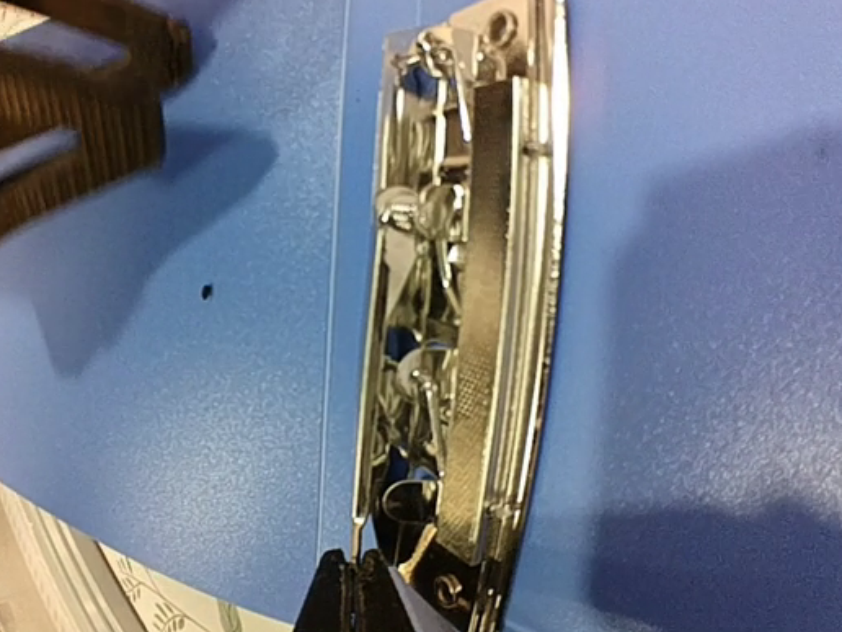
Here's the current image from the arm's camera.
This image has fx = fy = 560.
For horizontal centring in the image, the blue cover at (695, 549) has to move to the left.
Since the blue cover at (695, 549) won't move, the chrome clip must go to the right in the image to meet it.
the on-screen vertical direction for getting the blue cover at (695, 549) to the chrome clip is up
